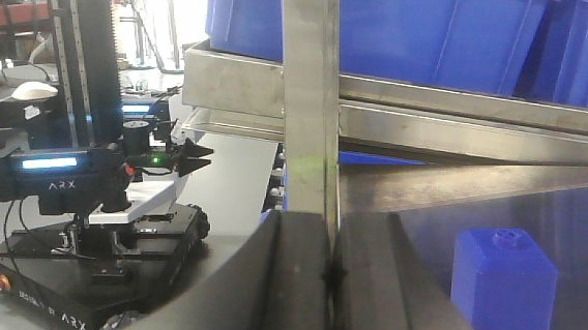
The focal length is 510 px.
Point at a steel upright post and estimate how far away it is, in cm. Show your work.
Pixel: (311, 56)
Endpoints: (283, 75), (337, 75)
Span in the image = 337 - 283 = 54 px
Physical span ~ 6.1 cm
Depth = focal length * physical span / span in the image = 510 * 6.1 / 54 = 57.6 cm
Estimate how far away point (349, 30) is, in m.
0.68
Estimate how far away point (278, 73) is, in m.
0.62
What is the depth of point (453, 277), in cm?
33.7
